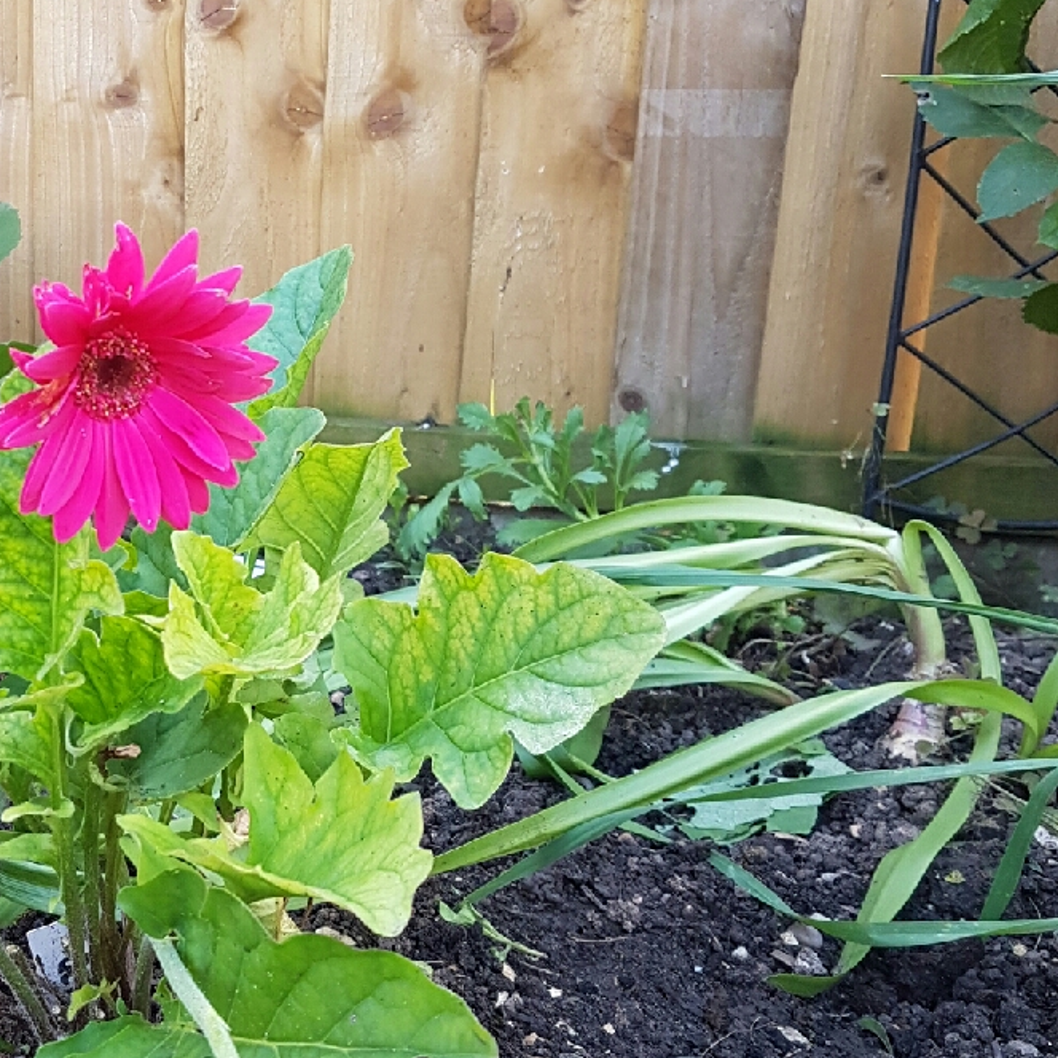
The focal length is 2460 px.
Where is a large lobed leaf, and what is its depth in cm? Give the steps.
Location: (488, 665)
Edges: (360, 703), (660, 617)
Size in the image = √((660 - 360)² + (703 - 617)²) = 312 px
True size ≈ 8.4 cm
Depth = focal length · true size / size in the image = 2460 · 8.4 / 312 = 66.2 cm
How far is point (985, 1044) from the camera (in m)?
0.841
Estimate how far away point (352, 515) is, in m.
0.720
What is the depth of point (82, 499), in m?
0.604
